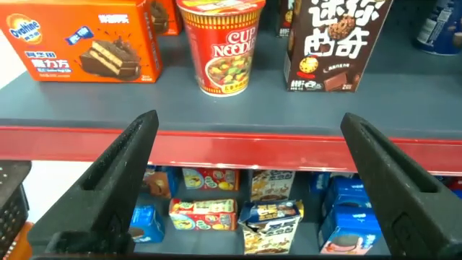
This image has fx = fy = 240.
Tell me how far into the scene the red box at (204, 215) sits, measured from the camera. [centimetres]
The depth of the red box at (204, 215) is 54.8 cm.
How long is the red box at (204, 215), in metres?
The estimate for the length of the red box at (204, 215) is 0.155 m.
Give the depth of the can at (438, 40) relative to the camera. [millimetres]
Looking through the camera, the can at (438, 40) is about 381 mm away.
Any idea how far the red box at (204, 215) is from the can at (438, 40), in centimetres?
As the crow flies, the red box at (204, 215) to the can at (438, 40) is 55.3 cm.
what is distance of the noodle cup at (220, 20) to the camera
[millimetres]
Looking through the camera, the noodle cup at (220, 20) is about 217 mm away.
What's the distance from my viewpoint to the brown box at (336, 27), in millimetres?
The depth of the brown box at (336, 27) is 251 mm.
